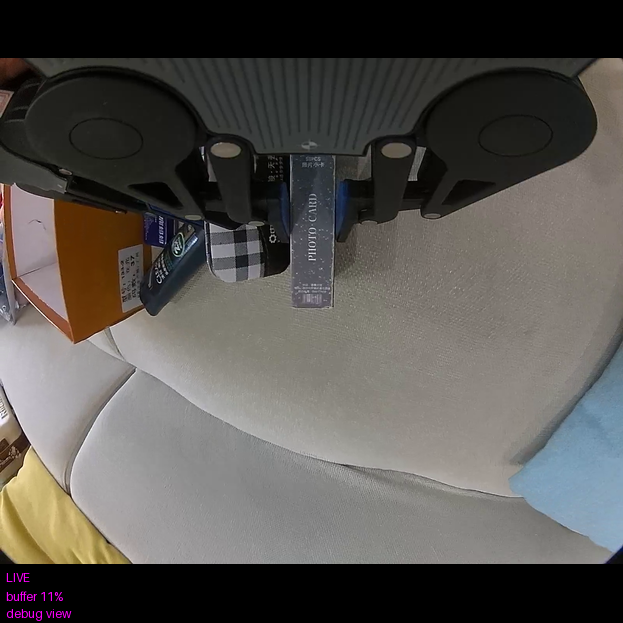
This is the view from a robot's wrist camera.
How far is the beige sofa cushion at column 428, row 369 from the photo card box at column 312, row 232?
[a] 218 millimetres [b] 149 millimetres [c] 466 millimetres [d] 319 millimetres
b

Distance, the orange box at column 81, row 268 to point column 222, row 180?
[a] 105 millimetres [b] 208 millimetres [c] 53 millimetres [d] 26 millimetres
b

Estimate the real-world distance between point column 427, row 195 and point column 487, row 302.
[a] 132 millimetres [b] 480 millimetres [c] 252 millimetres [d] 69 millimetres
a

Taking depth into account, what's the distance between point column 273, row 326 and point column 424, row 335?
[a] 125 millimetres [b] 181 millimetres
a

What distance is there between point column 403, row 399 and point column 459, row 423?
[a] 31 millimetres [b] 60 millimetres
b

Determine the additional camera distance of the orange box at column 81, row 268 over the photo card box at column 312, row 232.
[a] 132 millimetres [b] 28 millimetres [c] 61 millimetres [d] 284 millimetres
c

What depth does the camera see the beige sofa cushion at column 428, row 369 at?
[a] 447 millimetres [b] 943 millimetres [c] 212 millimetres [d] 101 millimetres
c

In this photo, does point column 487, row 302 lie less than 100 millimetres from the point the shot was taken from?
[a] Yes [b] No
b

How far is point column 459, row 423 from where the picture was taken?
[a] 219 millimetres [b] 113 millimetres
a

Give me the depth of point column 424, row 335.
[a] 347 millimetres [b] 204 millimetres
b

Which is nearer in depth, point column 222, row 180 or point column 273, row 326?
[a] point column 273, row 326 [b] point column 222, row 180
b

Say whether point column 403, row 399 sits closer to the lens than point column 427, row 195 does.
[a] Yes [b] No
b

